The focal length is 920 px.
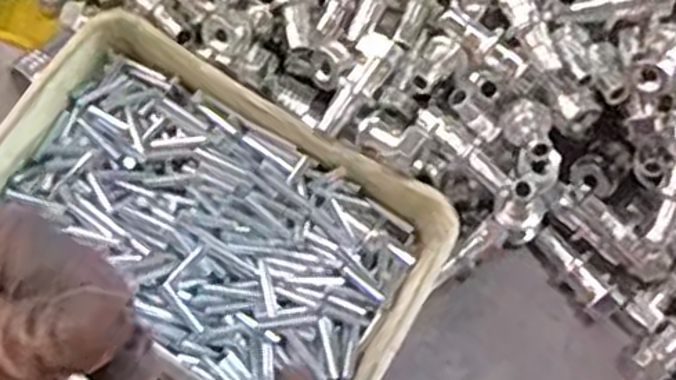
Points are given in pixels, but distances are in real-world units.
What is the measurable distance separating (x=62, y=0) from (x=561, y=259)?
284mm

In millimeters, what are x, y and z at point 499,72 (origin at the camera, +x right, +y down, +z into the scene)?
(75, -54, 431)

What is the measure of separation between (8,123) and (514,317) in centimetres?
25.9

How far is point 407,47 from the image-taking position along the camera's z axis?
435 millimetres

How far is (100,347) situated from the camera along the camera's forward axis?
261mm

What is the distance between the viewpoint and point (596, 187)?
46.6 cm

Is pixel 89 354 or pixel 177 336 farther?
pixel 177 336

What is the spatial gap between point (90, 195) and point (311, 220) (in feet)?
0.342

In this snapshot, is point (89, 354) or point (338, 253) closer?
point (89, 354)

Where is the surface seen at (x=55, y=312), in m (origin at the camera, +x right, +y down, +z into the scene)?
(-0.082, 0.036, 0.262)

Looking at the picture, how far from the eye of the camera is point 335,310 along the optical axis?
420 mm

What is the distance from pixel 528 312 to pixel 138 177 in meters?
0.203

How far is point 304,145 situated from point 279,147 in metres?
0.014

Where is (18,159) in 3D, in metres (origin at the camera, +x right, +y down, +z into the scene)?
(-0.148, -0.014, 0.416)

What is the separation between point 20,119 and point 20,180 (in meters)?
0.029

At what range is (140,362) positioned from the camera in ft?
0.991

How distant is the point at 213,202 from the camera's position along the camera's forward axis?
0.426 m

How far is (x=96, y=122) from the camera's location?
43.3cm

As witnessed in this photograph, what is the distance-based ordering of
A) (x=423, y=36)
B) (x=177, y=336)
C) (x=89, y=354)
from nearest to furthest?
(x=89, y=354), (x=177, y=336), (x=423, y=36)

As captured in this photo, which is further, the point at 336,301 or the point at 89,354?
the point at 336,301

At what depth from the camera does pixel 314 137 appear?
1.410 ft

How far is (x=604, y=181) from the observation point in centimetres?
46.7

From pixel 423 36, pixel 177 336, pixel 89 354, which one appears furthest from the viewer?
pixel 423 36
